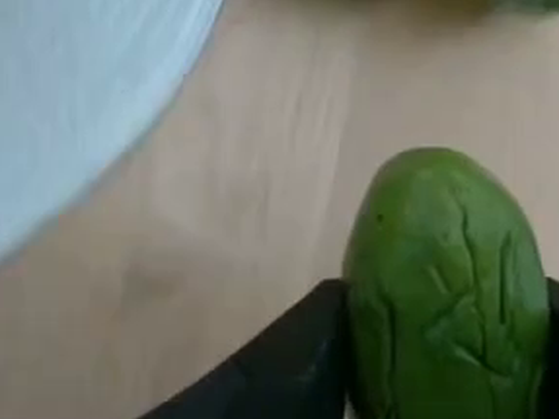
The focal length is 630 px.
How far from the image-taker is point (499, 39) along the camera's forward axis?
0.196 meters

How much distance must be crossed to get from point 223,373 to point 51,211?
97mm

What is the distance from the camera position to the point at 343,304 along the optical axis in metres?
0.093

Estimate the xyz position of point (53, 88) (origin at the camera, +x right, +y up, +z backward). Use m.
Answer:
(-0.053, 0.029, -0.158)

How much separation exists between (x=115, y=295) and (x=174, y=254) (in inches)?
0.65

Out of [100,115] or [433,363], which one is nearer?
[433,363]

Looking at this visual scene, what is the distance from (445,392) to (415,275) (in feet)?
0.053

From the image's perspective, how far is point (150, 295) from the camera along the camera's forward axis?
0.531 ft

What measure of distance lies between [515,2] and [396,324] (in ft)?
0.432

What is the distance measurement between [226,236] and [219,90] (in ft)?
0.128

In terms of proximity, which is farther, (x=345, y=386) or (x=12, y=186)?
(x=12, y=186)

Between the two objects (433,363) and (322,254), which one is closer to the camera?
(433,363)

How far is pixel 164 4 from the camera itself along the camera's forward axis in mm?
170

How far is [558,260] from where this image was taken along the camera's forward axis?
0.192m

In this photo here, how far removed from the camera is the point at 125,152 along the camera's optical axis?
16.3 cm

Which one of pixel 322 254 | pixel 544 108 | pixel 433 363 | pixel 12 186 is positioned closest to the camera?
pixel 433 363

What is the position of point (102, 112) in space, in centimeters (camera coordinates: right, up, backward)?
(-4.2, 2.4, -16.1)

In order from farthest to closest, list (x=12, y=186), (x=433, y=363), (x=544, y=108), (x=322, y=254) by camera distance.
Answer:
(x=544, y=108) → (x=322, y=254) → (x=12, y=186) → (x=433, y=363)

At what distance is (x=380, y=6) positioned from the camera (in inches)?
7.34

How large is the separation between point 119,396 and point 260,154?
0.069 metres

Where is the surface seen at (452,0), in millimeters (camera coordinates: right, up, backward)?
(55, 66, -193)

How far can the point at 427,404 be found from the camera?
8.4 centimetres

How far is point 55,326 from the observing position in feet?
0.511
